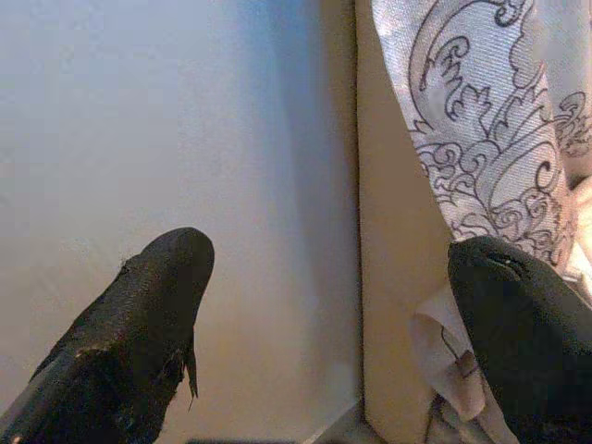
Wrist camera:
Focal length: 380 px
Between point (x=278, y=276) and point (x=145, y=46), the nearer to the camera turns out to be point (x=145, y=46).
Seen from the camera, point (x=136, y=94) lies at a depth of 27.3 centimetres.
The estimated distance from point (x=236, y=217) to point (x=145, y=46) is 17.2 centimetres.
From where the picture was taken, point (x=228, y=57) is about 30.1 centimetres away.
Measured in 3D, the distance from point (x=486, y=318) to point (x=278, y=276) is 38.3 centimetres.
